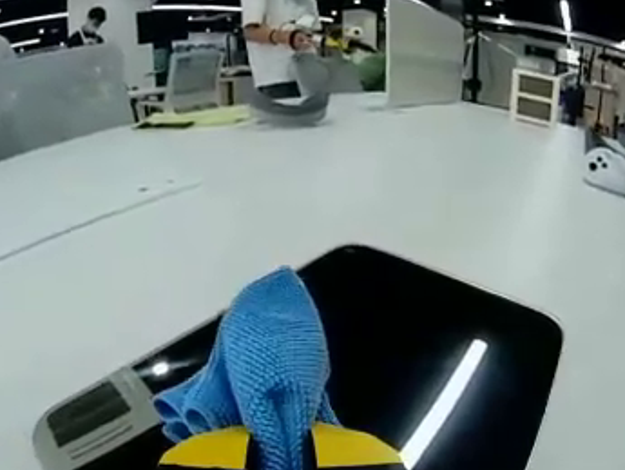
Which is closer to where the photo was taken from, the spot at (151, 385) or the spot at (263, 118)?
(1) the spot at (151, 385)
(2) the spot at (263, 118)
1
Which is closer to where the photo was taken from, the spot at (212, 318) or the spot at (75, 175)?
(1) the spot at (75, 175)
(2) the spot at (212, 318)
2
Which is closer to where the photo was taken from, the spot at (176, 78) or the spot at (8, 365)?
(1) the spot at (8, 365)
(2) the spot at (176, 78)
1
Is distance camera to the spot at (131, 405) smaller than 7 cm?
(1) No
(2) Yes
1
